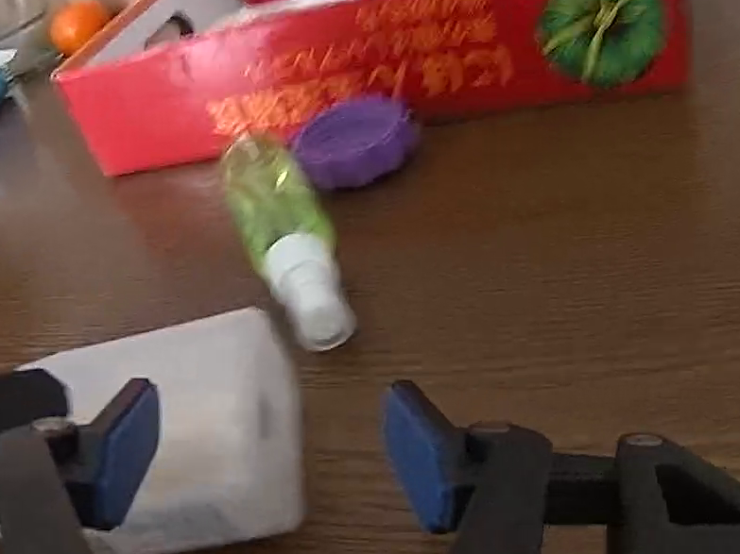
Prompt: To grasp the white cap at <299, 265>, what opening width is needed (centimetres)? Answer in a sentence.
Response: Side to side, the width of the white cap at <299, 265> is about 2.0 centimetres.

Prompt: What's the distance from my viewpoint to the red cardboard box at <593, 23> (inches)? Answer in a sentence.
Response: The range from the camera to the red cardboard box at <593, 23> is 10.6 inches.

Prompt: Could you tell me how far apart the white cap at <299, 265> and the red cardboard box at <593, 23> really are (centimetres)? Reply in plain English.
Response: Straight-line distance, the white cap at <299, 265> to the red cardboard box at <593, 23>: 16.6 centimetres.

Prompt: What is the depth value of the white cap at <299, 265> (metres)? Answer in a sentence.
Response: In this image, the depth of the white cap at <299, 265> is roughly 0.236 metres.

